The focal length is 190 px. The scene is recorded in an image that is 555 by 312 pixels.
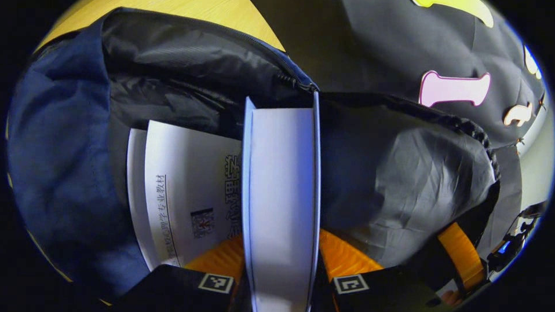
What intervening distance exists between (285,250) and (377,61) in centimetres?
49.1

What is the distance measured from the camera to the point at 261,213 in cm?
8.7

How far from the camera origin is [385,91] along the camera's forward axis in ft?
1.519

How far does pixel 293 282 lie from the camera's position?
80 millimetres

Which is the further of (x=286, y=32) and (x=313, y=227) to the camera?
(x=286, y=32)

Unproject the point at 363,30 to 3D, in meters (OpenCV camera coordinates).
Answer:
(0.182, -0.308, 0.277)

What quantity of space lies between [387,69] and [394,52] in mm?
71

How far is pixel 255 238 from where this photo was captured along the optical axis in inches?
3.36

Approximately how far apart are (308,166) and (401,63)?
465mm

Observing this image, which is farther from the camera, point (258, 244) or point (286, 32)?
point (286, 32)

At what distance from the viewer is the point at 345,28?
0.939 ft

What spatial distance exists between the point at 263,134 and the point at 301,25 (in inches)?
15.58

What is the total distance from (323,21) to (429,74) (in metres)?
0.316

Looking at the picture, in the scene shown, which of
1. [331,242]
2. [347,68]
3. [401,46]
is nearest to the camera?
[331,242]

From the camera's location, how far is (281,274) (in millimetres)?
81

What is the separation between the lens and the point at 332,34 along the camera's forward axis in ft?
1.044

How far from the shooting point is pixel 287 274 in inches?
3.17

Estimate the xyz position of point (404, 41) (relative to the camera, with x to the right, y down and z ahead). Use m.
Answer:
(0.280, -0.290, 0.257)

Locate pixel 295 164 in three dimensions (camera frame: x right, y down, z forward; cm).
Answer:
(0.9, 0.5, 8.8)

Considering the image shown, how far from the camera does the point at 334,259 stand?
3.32 inches

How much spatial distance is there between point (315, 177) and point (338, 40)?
420 mm

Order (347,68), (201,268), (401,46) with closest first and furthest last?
(201,268), (401,46), (347,68)

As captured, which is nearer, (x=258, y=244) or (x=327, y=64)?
(x=258, y=244)
